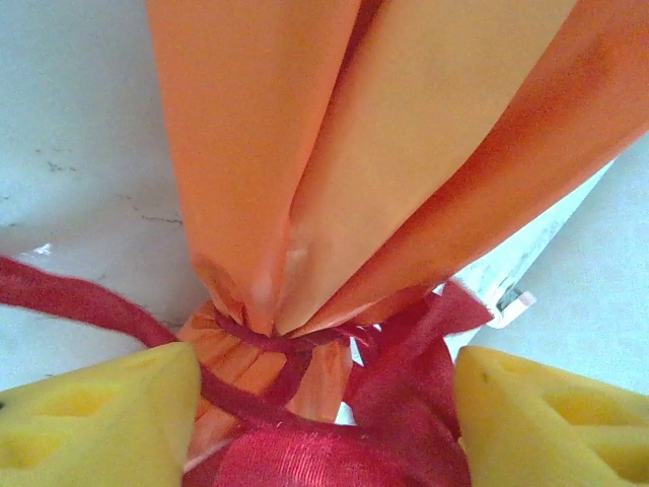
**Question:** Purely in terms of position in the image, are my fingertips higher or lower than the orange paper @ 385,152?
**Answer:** lower

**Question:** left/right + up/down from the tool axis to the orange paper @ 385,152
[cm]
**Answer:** 1.2 to the right, then 4.8 up

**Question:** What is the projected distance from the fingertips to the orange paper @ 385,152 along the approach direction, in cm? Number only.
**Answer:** 1.4

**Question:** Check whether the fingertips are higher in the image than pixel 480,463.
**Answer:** yes

